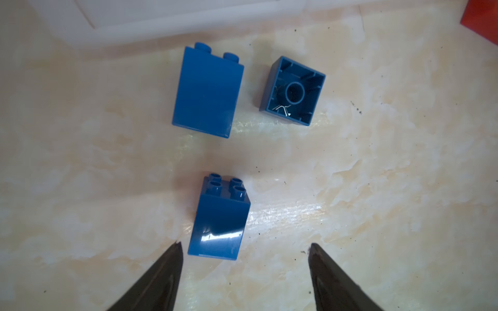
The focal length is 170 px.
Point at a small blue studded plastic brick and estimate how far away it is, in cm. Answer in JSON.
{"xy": [220, 226], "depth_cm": 10.6}
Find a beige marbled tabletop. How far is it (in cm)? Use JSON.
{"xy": [377, 188], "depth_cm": 15.7}
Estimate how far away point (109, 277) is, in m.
0.132
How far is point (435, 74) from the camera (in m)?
0.146
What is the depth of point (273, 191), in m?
0.141
